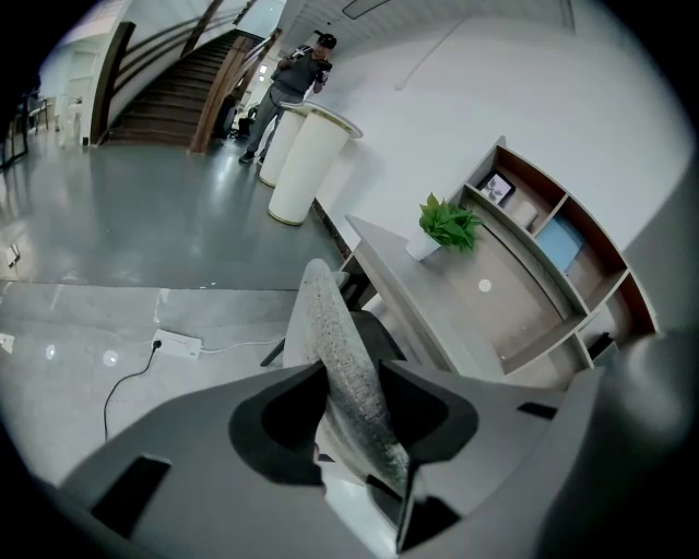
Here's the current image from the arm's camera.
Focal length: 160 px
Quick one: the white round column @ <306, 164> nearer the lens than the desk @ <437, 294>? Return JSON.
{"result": false}
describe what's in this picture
A gripper holds a grey, speckled, elongated object in a room with a desk and shelves, a potted plant, white pedestals, a staircase and a person standing in the background.
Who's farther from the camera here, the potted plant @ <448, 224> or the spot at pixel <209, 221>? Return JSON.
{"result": "spot at pixel <209, 221>"}
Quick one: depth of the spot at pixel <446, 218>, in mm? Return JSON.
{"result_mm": 469}
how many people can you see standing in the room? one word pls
One
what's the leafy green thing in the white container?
It's a potted plant.
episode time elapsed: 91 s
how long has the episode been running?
The episode has been running for 91 s.
